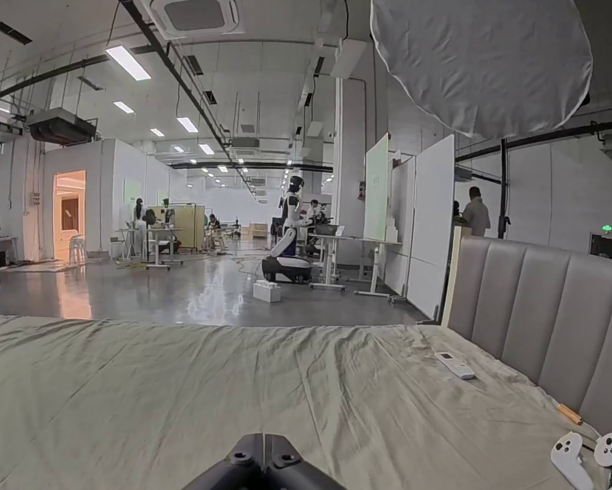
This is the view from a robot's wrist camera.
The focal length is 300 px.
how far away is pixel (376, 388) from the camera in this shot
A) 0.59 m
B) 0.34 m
A) 0.59 m
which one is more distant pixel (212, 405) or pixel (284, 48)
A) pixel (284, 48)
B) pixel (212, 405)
A) pixel (284, 48)
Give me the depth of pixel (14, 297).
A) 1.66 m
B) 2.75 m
B) 2.75 m
